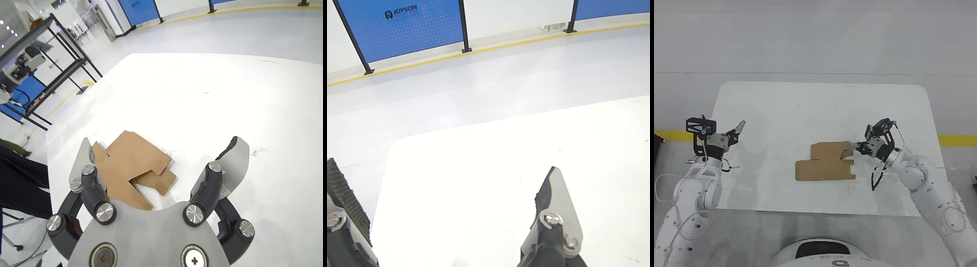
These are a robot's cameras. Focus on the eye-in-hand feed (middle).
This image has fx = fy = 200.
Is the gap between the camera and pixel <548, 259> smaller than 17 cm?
yes

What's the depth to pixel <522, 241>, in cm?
about 28 cm

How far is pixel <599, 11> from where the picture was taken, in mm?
about 2964 mm

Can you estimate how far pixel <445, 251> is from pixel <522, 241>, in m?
about 0.12 m

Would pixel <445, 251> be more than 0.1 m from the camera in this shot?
yes

